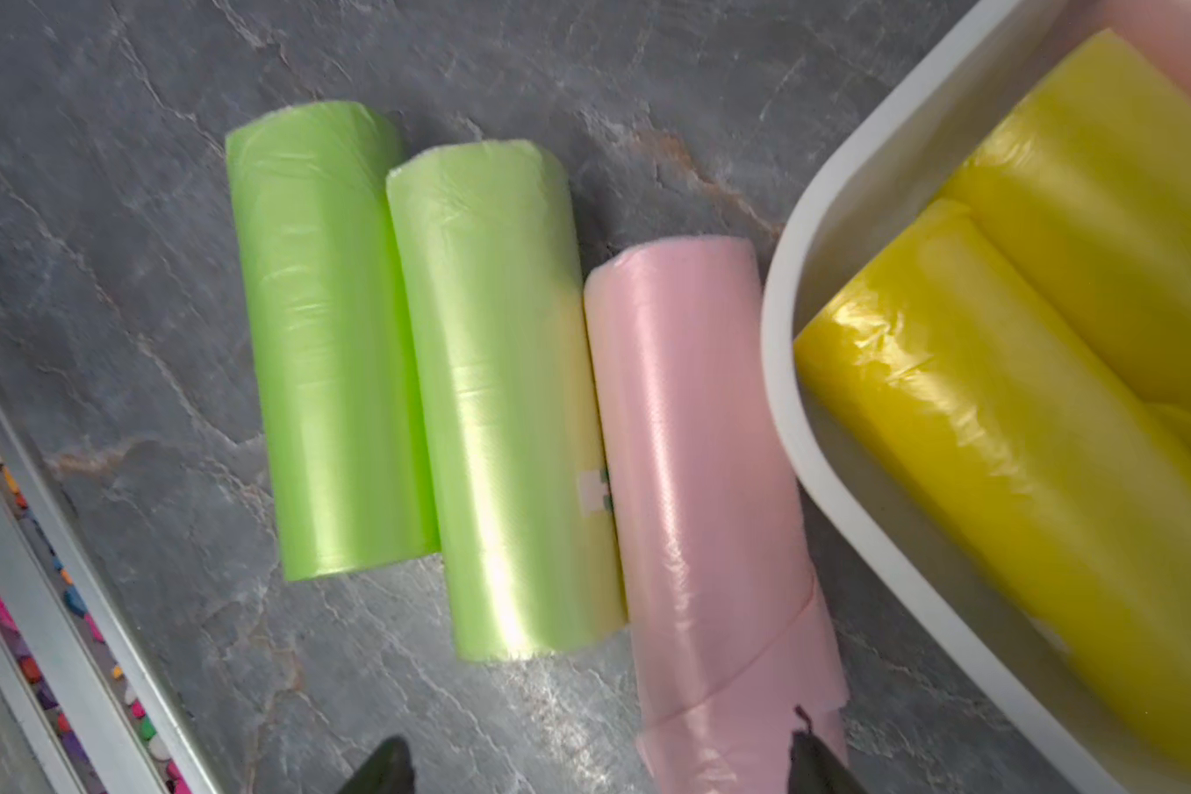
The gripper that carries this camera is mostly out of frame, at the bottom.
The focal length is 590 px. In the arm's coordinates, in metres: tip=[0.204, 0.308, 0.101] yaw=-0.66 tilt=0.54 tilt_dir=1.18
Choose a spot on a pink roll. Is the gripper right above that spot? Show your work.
Pink roll: pixel (733, 635)
Where the gripper would land: (626, 679)
Error right in the picture ≈ 0.024 m
Error up in the picture ≈ 0.013 m
Picture right, in the arm's axes = (cos(yaw), sin(yaw)) = (cos(-0.66), sin(-0.66)) = (0.790, -0.613)
Picture up, in the arm's axes = (-sin(yaw), cos(yaw)) = (0.613, 0.790)
Move = error right × picture right + error up × picture up = 0.024 × (0.790, -0.613) + 0.013 × (0.613, 0.790) = (0.027, -0.004) m
Goal = tip + move = (0.204, 0.308) + (0.027, -0.004) = (0.231, 0.304) m
Distance to move = √(0.027² + (-0.004)²) = 0.027 m
Lined up (within 0.02 m)? 0.027 ≥ 0.02, so no
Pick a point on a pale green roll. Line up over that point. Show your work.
Pale green roll: pixel (481, 207)
Where the gripper would land: (626, 679)
Error right in the picture ≈ -0.038 m
Error up in the picture ≈ 0.110 m
Picture right, in the arm's axes = (cos(yaw), sin(yaw)) = (cos(-0.66), sin(-0.66)) = (0.790, -0.613)
Picture up, in the arm's axes = (-sin(yaw), cos(yaw)) = (0.613, 0.790)
Move = error right × picture right + error up × picture up = -0.038 × (0.790, -0.613) + 0.110 × (0.613, 0.790) = (0.037, 0.110) m
Goal = tip + move = (0.204, 0.308) + (0.037, 0.110) = (0.241, 0.418) m
Distance to move = √(0.037² + 0.110²) = 0.116 m
Lined up to begin with (within 0.02 m)? 0.116 ≥ 0.02, so no
